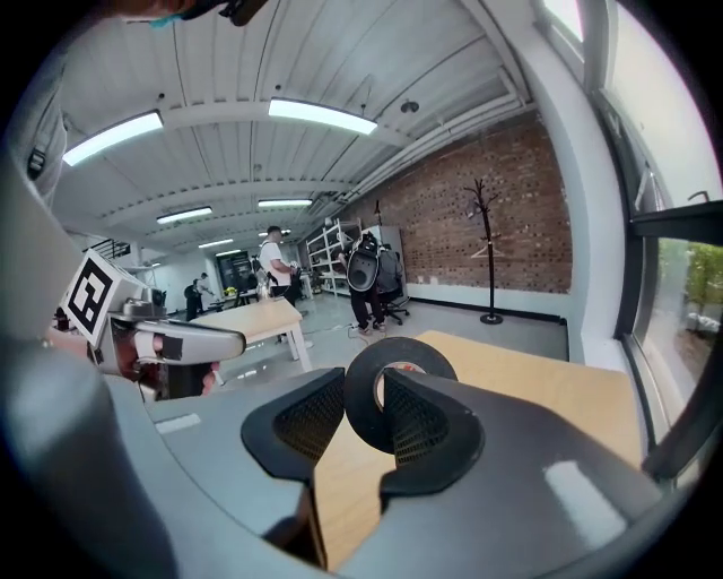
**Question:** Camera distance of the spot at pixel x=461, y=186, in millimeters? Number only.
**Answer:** 2042

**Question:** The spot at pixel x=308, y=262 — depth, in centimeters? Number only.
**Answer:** 579.5

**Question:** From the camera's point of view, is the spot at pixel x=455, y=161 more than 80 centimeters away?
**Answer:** Yes

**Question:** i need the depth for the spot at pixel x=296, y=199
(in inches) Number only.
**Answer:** 136.2

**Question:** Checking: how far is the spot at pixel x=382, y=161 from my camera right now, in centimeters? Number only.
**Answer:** 299.8

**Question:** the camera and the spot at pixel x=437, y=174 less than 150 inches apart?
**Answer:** Yes

